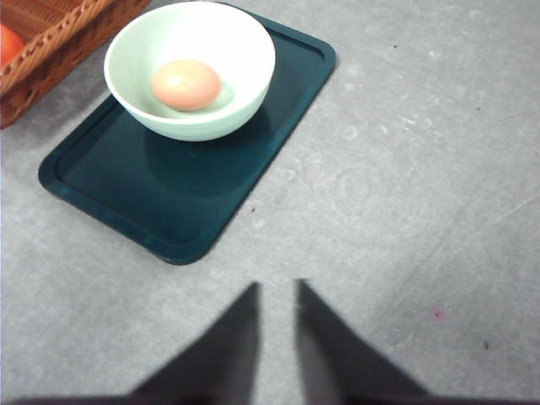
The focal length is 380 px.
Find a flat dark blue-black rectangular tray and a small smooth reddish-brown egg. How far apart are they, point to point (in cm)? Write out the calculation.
Flat dark blue-black rectangular tray: at (186, 190), depth ≈ 31.6 cm
Small smooth reddish-brown egg: at (186, 84), depth ≈ 31.7 cm
Gap across the image ≈ 8.7 cm
Depth gap = 31.7 − 31.6 = 0.1 cm
Distance = √(gap across the image² + depth gap²) = √(8.7² + 0.1²) = 8.7 cm
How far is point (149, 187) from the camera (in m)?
0.32
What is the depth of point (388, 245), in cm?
30.2
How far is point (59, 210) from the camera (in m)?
0.31
